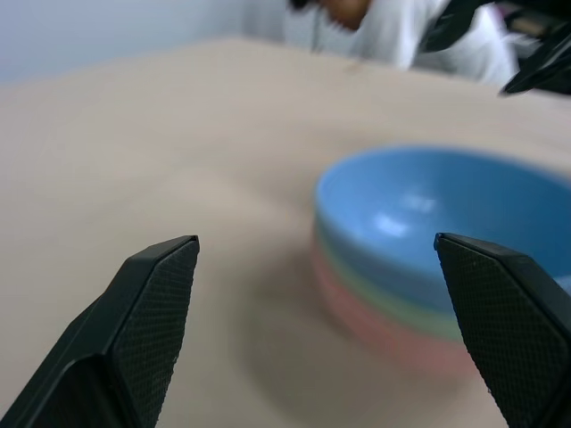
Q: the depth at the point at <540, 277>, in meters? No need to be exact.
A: 0.07
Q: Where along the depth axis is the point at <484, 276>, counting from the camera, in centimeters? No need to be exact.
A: 8
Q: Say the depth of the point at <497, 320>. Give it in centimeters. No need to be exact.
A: 7
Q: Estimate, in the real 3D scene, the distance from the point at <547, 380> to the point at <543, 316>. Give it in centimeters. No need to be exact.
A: 1
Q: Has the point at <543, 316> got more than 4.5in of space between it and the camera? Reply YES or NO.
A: NO.
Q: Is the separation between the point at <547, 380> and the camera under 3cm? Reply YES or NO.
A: NO.
